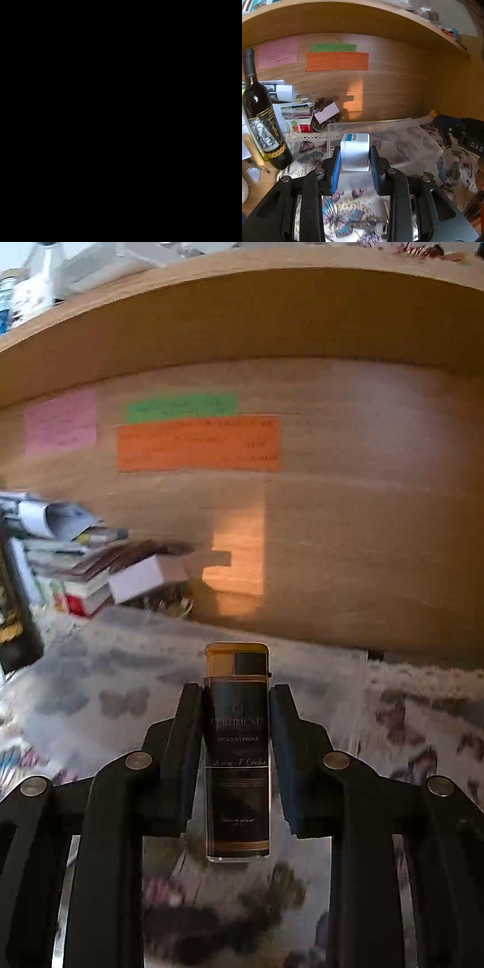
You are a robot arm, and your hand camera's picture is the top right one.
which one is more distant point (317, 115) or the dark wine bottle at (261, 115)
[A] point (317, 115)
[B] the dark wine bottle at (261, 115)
A
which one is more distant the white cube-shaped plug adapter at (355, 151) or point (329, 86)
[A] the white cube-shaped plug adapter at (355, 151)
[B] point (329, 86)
B
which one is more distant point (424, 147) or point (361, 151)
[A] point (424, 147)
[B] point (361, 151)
A
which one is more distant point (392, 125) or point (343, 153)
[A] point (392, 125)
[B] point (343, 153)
A
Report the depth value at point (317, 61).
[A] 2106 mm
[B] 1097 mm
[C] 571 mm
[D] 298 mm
D
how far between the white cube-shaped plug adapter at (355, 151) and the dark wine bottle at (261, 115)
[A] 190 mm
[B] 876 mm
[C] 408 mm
A
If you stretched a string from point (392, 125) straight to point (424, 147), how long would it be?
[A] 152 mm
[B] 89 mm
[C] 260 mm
A
